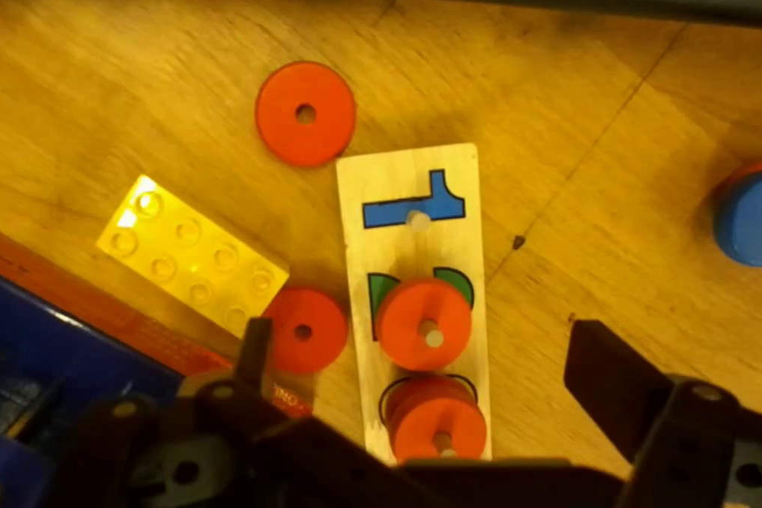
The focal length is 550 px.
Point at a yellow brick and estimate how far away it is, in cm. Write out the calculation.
Location: (190, 250)
Endpoints: (118, 210), (267, 304)
Size in pixels = √((267 − 118)² + (304 − 210)²) = 176 px
Physical size ≈ 6.2 cm
Distance from the camera = focal length × physical size / size in pixels = 550 × 6.2 / 176 = 19.4 cm
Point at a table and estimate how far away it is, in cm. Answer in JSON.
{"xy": [625, 143], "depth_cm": 21.5}
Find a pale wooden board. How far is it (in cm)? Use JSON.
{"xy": [378, 172], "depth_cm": 19.9}
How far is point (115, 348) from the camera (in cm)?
19.0
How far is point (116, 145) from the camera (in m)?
0.203
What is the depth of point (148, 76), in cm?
19.8
